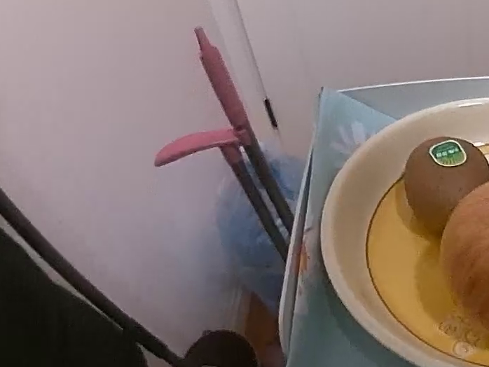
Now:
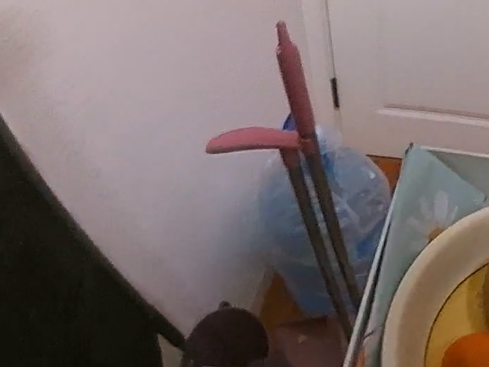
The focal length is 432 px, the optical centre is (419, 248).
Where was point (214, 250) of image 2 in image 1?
[187, 281]
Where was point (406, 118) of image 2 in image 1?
hidden
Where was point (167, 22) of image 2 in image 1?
[99, 70]
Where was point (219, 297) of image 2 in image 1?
[202, 326]
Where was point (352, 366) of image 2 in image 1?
[295, 259]
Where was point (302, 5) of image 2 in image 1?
[223, 36]
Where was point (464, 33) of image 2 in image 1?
[379, 27]
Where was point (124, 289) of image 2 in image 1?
[102, 304]
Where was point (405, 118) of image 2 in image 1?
hidden
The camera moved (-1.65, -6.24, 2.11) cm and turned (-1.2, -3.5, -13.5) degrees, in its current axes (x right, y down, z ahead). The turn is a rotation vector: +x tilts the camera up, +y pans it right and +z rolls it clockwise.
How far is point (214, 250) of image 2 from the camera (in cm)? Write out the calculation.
Match in image 1: (187, 281)
Lens distortion: too large to triangulate
Depth: about 83.9 cm
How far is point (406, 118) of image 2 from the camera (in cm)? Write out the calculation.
Match in image 1: hidden, so can't triangulate
Depth: about 128.8 cm
